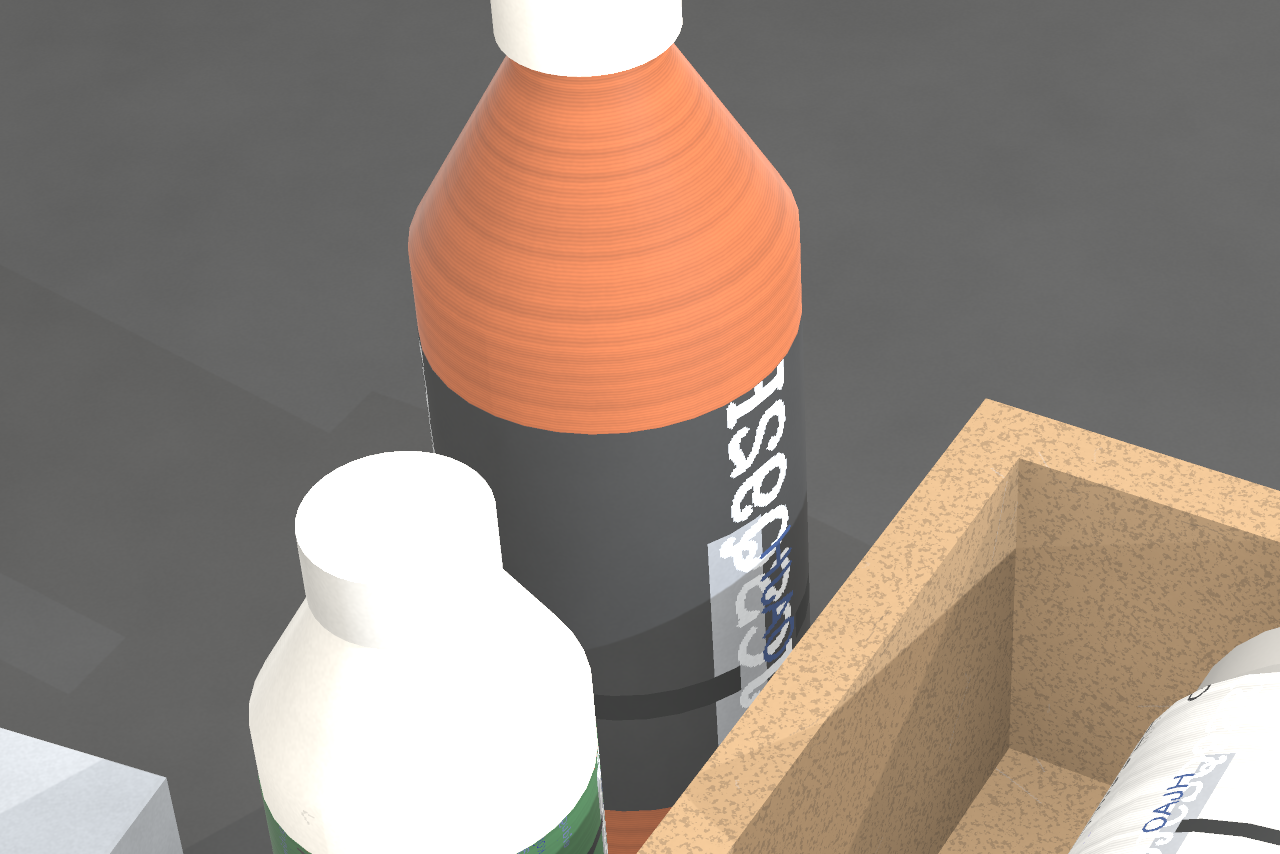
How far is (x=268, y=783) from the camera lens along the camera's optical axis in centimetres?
47.1

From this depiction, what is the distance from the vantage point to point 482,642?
1.500 feet

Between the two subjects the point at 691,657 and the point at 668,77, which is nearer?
the point at 668,77

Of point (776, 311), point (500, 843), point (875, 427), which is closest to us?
point (500, 843)

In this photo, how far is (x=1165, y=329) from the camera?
2.222 feet

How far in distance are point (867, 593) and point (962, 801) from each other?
72 mm

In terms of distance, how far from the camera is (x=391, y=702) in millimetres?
454

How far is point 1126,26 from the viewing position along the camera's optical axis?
77.2 cm

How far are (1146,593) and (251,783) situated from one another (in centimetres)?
17.5

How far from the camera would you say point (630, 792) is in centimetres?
55.0

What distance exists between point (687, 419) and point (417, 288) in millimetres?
50

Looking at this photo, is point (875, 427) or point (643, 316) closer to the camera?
point (643, 316)

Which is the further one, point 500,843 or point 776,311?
point 776,311

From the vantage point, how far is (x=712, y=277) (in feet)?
1.600

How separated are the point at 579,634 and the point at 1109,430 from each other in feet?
0.562

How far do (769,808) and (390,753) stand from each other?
0.061 meters

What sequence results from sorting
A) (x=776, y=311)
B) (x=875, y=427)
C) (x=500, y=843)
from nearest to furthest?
1. (x=500, y=843)
2. (x=776, y=311)
3. (x=875, y=427)

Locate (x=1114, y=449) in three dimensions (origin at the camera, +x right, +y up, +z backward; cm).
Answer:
(8.2, -0.4, -53.1)

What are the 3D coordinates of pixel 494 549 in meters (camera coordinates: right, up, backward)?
(-0.022, -0.018, -0.454)

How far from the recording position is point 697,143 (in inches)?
19.15

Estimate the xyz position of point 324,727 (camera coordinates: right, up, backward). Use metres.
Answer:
(-0.047, -0.045, -0.459)

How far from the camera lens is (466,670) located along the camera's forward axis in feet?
1.496

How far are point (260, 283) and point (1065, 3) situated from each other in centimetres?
22.3
